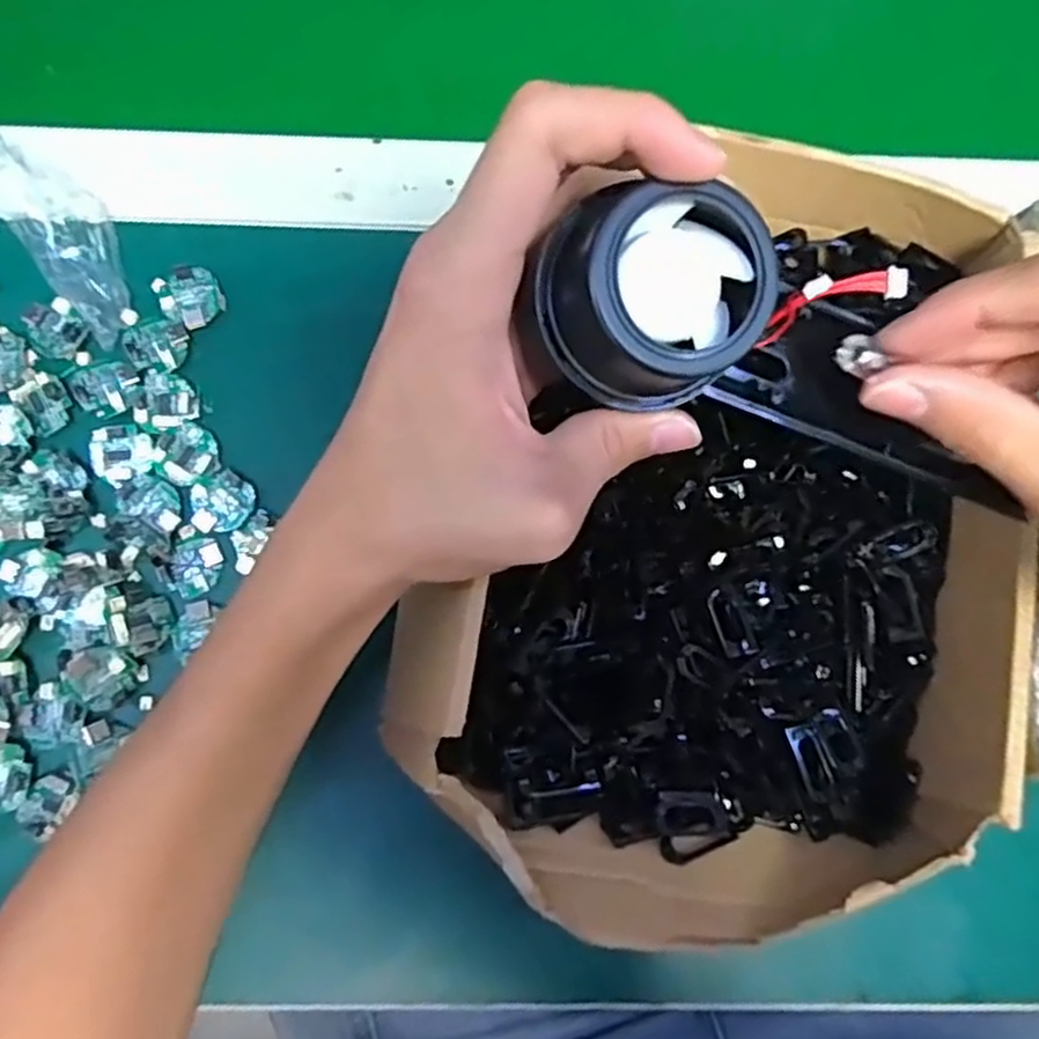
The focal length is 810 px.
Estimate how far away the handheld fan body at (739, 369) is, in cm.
21.4
